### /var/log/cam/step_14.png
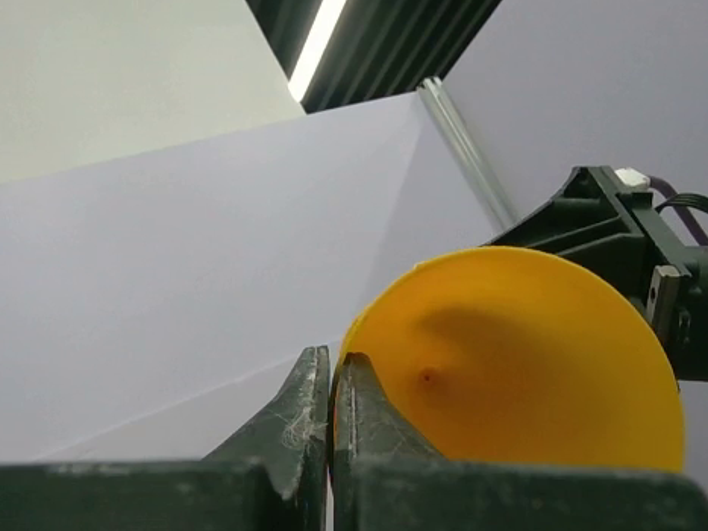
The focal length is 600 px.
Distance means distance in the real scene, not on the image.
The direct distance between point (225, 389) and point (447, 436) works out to 60 cm.
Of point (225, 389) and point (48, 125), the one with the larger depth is point (48, 125).
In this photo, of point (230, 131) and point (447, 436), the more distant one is point (230, 131).
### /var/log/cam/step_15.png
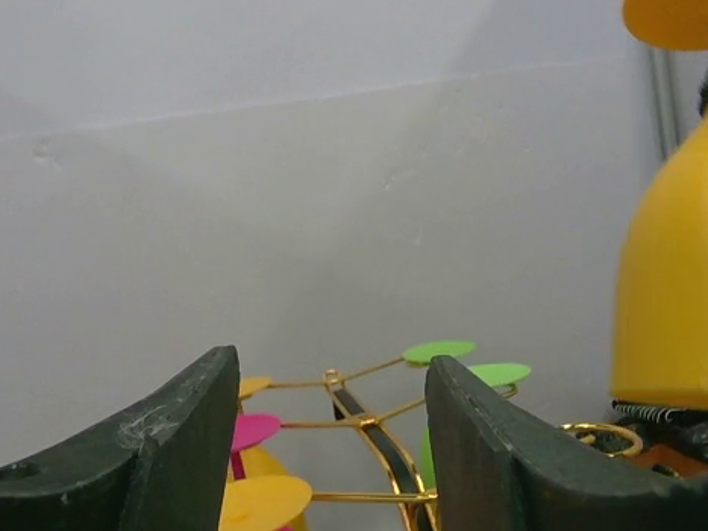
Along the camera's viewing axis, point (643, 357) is 20 cm out.
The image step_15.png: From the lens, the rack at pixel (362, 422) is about 43 cm away.
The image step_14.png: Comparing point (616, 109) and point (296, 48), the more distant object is point (296, 48).
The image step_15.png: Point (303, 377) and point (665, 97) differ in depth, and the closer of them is point (303, 377).
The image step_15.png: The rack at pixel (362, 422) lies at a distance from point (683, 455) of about 53 cm.
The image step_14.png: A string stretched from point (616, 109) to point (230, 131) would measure 59 cm.
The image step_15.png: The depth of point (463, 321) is 80 cm.
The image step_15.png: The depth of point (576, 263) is 87 cm.
